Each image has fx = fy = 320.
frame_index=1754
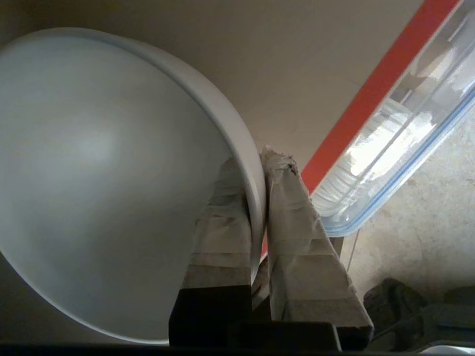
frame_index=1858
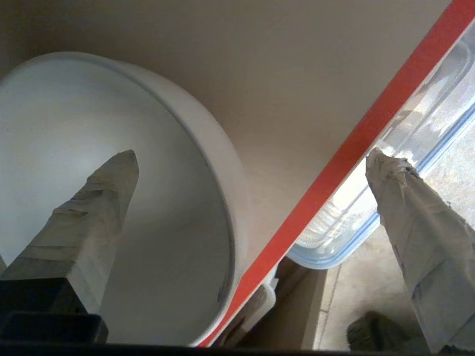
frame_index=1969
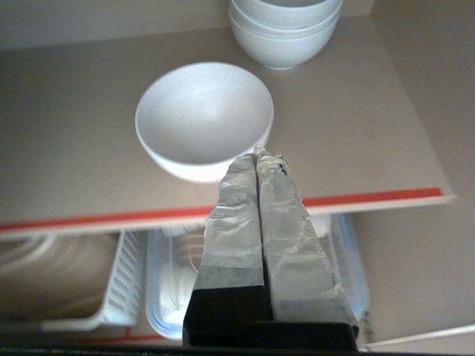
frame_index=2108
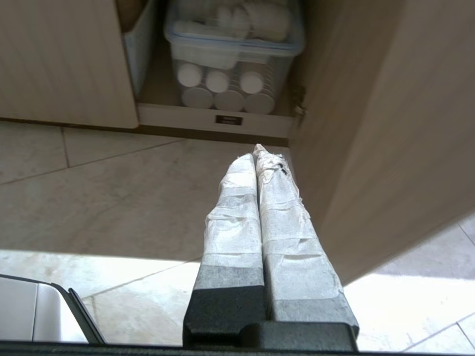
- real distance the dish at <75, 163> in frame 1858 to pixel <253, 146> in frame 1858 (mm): 84
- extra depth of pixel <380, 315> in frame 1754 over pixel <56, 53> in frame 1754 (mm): 504
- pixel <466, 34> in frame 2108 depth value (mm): 301
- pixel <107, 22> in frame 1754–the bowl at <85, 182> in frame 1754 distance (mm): 80
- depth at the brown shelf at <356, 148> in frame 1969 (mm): 313
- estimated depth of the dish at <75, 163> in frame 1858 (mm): 147
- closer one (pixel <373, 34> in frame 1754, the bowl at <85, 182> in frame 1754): pixel <373, 34> in frame 1754
